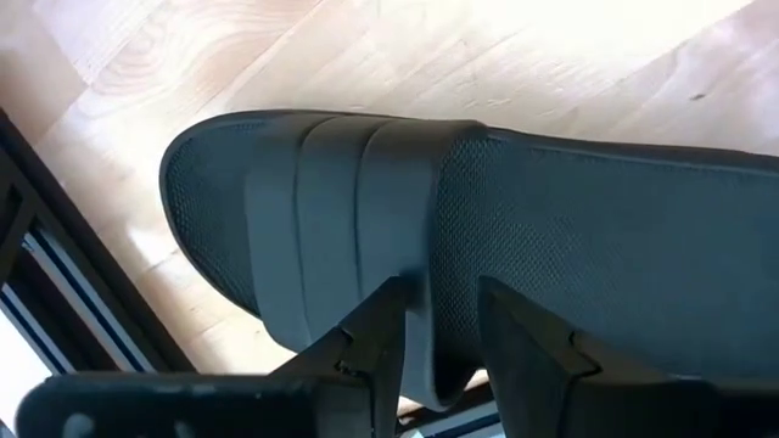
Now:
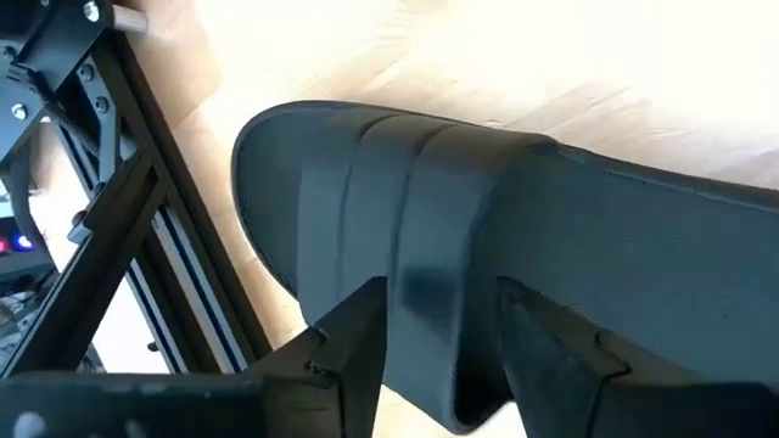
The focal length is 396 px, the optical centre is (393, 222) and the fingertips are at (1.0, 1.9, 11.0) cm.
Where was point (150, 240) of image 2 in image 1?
[22, 261]
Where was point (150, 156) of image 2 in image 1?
[8, 175]
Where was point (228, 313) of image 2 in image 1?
[128, 326]
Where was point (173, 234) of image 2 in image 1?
[51, 253]
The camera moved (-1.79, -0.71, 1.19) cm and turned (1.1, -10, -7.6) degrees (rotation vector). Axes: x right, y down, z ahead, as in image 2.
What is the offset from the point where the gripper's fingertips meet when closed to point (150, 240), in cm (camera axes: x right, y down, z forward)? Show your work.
Match in image 1: (22, 261)
Lens distortion: small
Without the rotation = (22, 261) rotated by (-1.1, 10, 7.6) degrees = (132, 224)
Disparity in x = 132 − 150 = -18 px
Pixels from centre = 132 − 393 = -261 px
Depth = (focal length × move right − pixels from centre × move ahead) / disparity = (396 × (-1.79) − (-261) × 1.19) / (-18) = (-708.84 − (-310.59)) / (-18) = -398.25 / (-18) = 22.1 cm
Right of the camera = (x − centre x) × depth / focal length = (150 − 393) × 22.1 / 396 = -13.6 cm
Down from the camera = (y − centre y) × depth / focal length = (240 − 222) × 22.1 / 396 = 1.0 cm
From the fingertips = (right, down, depth) − fingertips = (-13.6, 1.0, 22.1) − (1.0, 1.9, 11.0) = (-14.6, -0.9, 11.1) cm
Would closing now pinch that exact spot? no
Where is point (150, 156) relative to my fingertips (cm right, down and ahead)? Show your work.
Match in image 1: (8, 175)
Lens distortion: small
Without the rotation = (8, 175) rotated by (-1.1, 10, 7.6) degrees = (132, 149)
Disparity in x = 132 − 150 = -18 px
Pixels from centre = 132 − 393 = -261 px
Depth = (focal length × move right − pixels from centre × move ahead) / disparity = (396 × (-1.79) − (-261) × 1.19) / (-18) = (-708.84 − (-310.59)) / (-18) = -398.25 / (-18) = 22.1 cm
Right of the camera ≈ -13.7 cm
Down from the camera ≈ -3.8 cm
From the fingertips = (right, down, depth) − fingertips = (-13.7, -3.8, 22.1) − (1.0, 1.9, 11.0) = (-14.7, -5.7, 11.1) cm
Would closing now pinch that exact spot? no
